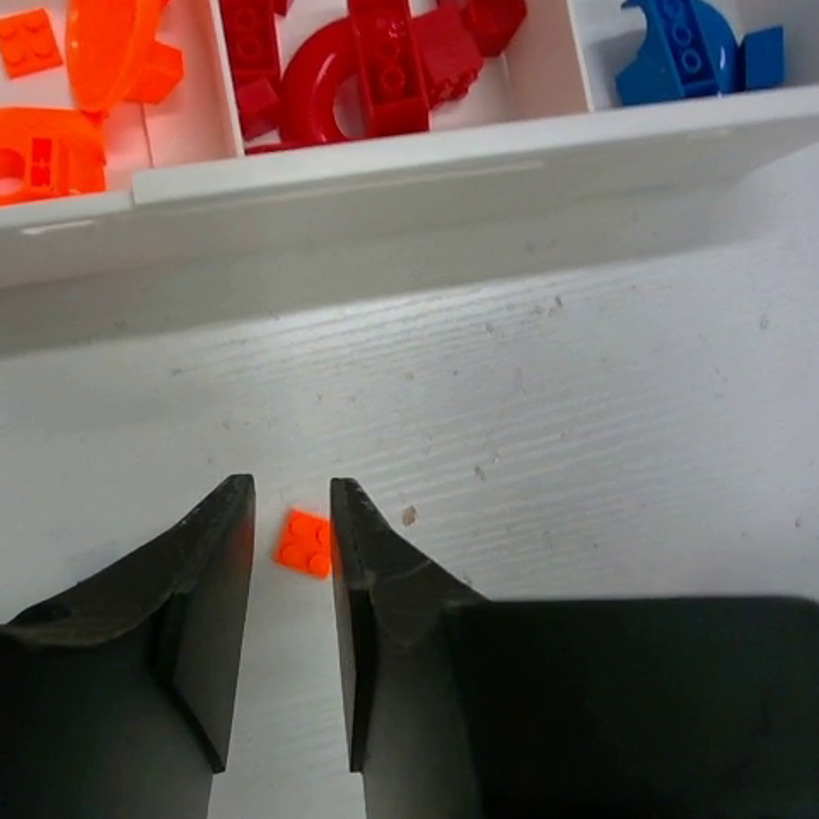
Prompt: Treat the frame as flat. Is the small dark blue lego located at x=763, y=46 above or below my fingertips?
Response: Above.

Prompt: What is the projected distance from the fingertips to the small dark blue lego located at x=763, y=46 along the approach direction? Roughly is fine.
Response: Approximately 0.12 m.

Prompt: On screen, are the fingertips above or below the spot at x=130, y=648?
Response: Above.

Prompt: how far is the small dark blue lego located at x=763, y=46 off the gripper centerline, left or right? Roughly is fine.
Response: Right 0.13 m.

